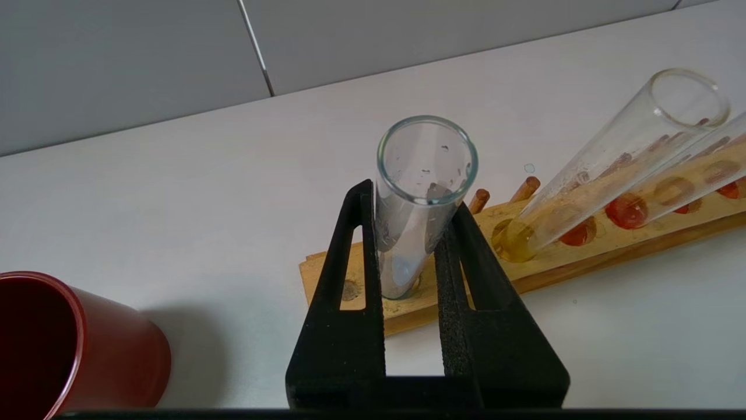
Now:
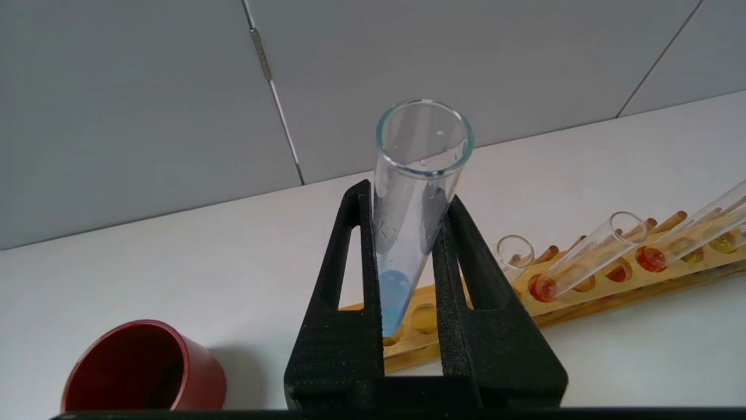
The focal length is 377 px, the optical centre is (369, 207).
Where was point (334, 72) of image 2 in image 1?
out of view
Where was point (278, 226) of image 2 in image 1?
[241, 151]
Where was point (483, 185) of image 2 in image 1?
[506, 95]
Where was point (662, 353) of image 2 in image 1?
out of view
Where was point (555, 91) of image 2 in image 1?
out of view
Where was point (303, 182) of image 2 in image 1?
[272, 92]
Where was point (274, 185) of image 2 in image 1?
[233, 98]
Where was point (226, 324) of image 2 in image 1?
[172, 277]
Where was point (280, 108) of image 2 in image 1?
out of view
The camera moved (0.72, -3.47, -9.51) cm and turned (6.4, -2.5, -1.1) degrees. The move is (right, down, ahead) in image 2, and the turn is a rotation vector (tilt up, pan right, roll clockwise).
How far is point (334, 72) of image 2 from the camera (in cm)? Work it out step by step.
Same point in image 1: out of view, so can't triangulate
Depth by eye ≈ 32.5 cm
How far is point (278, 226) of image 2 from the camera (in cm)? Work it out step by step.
Same point in image 1: (241, 151)
Lens distortion: small
Corrected for the turn = (241, 151) rotated by (-6.4, 2.5, 1.1) degrees = (261, 192)
Parallax in y = 192 - 226 = -34 px
Pixels from centre = 192 - 207 = -15 px
Depth = (focal length · move down - pixels from centre · move ahead) / parallax = (377 · (-3.47) - (-15) · (-9.51)) / (-34) = (-1308.19 - 142.65) / (-34) = -1450.84 / (-34) = 42.7 cm
